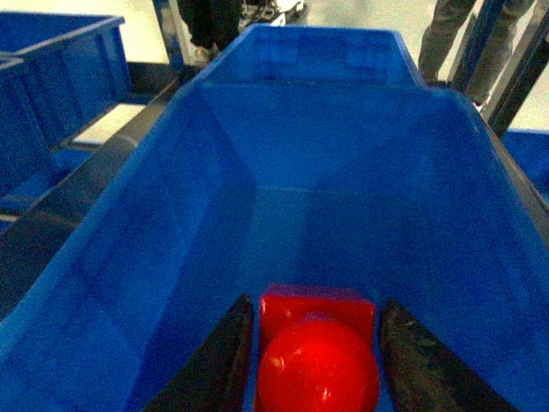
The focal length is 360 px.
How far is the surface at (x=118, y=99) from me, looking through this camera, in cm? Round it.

around 91 centimeters

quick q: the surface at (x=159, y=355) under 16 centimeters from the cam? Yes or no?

no

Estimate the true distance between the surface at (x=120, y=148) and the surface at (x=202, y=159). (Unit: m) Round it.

around 0.24 meters

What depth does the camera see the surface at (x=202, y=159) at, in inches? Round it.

around 18 inches

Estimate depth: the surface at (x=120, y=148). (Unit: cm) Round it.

around 63 centimeters

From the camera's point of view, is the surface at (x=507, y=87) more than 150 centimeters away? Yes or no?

no

